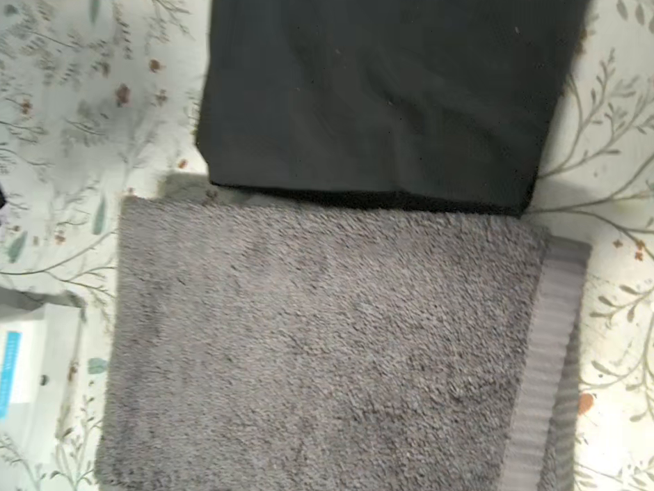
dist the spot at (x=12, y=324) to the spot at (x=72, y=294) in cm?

4.2

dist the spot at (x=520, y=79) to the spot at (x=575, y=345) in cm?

12.6

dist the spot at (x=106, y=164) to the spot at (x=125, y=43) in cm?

9.3

